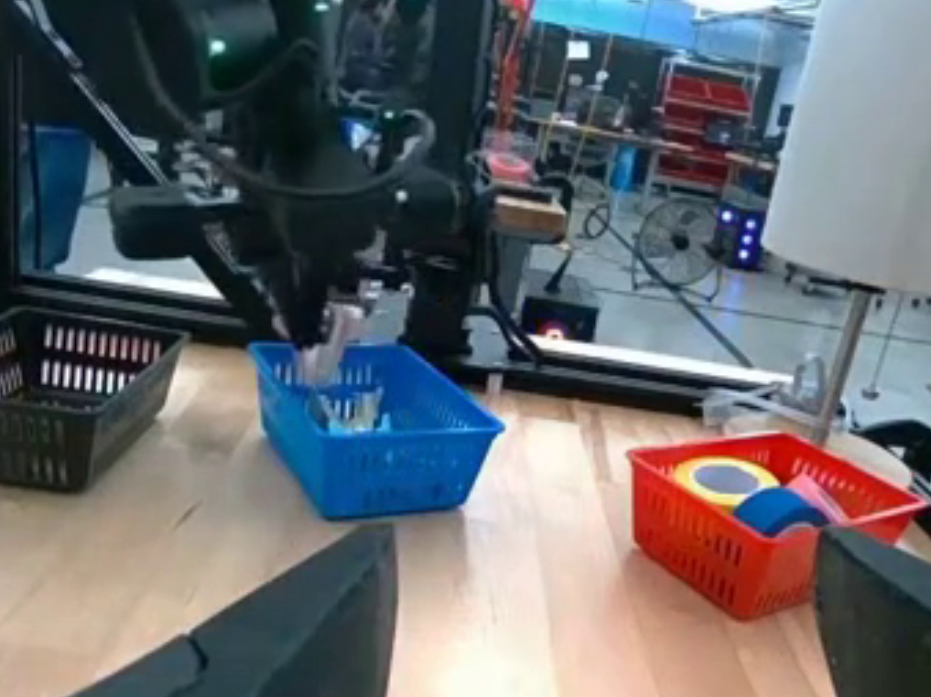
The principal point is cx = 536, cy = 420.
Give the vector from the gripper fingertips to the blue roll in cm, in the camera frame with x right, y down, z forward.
(11.6, 3.1, 35.3)

